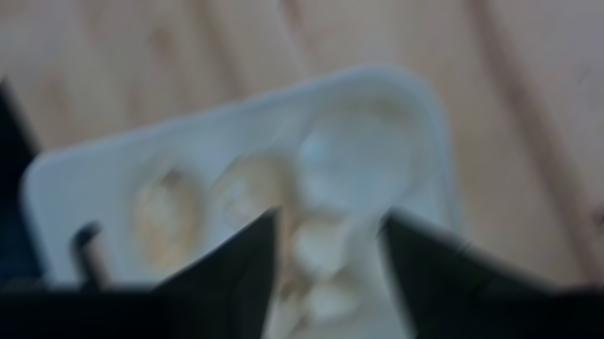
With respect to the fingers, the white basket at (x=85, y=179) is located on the left.
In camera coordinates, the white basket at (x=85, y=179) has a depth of 17.1 centimetres.
